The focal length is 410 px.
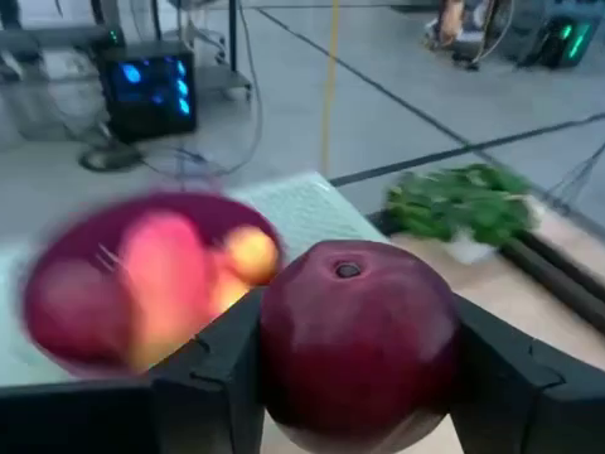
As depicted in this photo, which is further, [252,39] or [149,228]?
[252,39]

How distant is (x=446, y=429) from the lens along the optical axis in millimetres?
409

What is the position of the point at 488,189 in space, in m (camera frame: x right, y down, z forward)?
(0.252, -0.050, 0.545)

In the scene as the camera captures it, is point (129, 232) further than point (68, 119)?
No

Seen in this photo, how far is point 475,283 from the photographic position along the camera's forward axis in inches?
22.72

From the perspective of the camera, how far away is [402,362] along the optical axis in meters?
0.072

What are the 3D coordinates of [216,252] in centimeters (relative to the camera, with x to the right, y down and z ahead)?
(-5.8, 1.7, 27.5)

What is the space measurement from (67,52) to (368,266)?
2705 mm

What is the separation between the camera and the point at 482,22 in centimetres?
388.3

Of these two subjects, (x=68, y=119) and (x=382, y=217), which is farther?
(x=68, y=119)

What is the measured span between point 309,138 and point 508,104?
1.823 metres

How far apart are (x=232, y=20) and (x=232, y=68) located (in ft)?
1.189

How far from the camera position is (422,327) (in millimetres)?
75

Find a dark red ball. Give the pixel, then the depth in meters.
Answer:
(358, 341), 0.073 meters

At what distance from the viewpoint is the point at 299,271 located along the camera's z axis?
0.085 m

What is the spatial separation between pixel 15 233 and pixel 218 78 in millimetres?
1572

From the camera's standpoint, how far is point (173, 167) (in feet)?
7.242

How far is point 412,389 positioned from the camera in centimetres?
7.3
